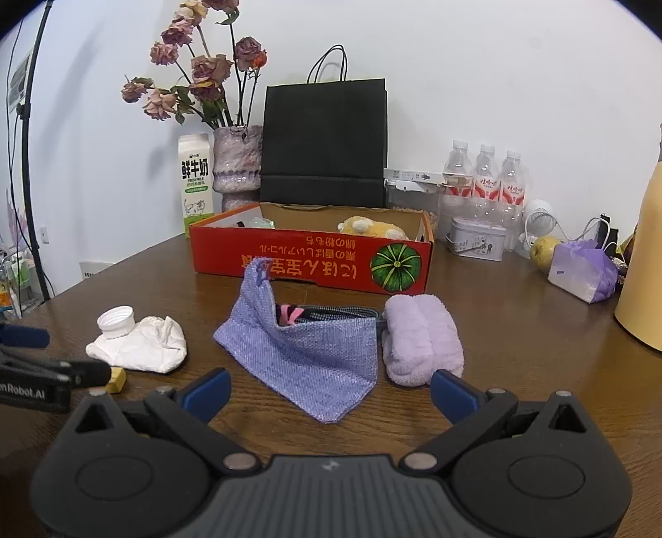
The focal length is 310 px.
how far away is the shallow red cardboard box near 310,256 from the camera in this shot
Around 14.5 in.
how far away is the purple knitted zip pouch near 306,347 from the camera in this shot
Around 8.2 in.
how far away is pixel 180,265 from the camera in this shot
Around 18.1 in.
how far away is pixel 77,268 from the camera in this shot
Around 40.1 in.
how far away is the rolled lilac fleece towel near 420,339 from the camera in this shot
Around 8.2 in.
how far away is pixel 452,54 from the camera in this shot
Around 18.9 in.
